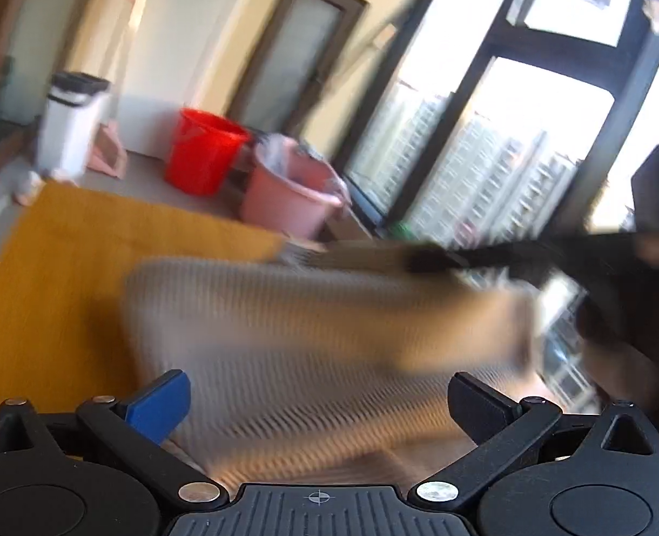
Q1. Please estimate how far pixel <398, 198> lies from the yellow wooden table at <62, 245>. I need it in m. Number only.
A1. 1.514

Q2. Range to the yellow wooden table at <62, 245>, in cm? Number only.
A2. 24.1

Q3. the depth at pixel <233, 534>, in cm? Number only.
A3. 5.0

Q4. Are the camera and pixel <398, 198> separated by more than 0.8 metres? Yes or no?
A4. yes

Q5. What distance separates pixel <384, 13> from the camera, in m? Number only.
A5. 1.775

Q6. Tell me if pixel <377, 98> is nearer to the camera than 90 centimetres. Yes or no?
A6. no

